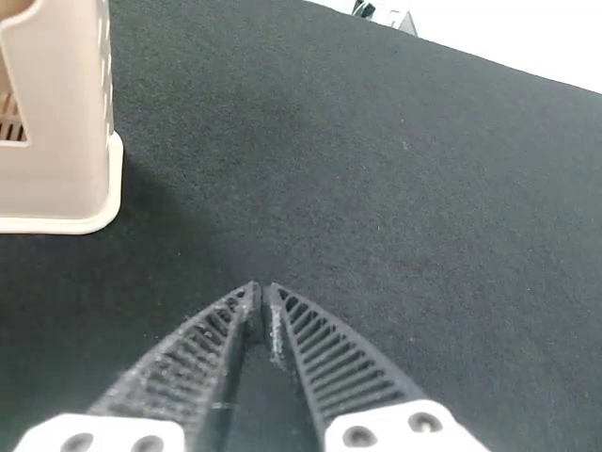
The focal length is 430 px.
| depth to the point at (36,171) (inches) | 6.4 |
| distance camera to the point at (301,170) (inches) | 10.1 |
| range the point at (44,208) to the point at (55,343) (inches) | 2.3 |
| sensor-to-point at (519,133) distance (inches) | 13.8 |
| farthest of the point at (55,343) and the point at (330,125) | point at (330,125) |
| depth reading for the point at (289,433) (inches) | 6.9 |
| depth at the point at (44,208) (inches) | 7.3 |
